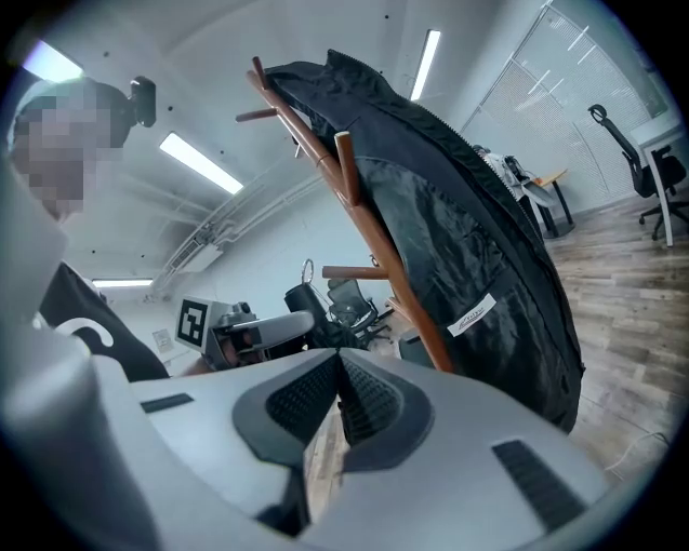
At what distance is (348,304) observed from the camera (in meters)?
2.354

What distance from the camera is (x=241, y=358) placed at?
17.3cm

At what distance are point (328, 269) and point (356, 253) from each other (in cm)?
286.5

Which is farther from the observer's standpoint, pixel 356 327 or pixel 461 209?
pixel 356 327

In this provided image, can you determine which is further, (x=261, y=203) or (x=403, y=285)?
(x=261, y=203)

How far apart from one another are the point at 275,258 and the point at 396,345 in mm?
2643

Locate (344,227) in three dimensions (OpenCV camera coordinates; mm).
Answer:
(0, -926, 3069)

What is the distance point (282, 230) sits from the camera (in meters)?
3.112

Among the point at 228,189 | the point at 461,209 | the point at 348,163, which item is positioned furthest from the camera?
the point at 228,189

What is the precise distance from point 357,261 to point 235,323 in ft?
9.482

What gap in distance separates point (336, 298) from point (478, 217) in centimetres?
243.5

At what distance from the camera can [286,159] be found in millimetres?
2247

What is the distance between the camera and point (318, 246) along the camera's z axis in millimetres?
3078

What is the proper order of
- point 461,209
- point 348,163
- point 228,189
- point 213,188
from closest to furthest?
point 461,209 < point 348,163 < point 228,189 < point 213,188

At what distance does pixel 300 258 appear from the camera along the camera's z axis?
3084 mm

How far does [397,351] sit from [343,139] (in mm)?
2032

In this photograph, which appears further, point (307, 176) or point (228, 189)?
point (307, 176)

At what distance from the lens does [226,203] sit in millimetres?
2188

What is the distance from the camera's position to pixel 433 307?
0.176 metres

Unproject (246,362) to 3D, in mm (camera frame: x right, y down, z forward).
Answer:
(-125, 112, 177)

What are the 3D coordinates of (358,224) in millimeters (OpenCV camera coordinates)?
(20, -74, 227)

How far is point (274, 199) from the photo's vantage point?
2788 millimetres

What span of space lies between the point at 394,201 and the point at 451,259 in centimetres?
9.1
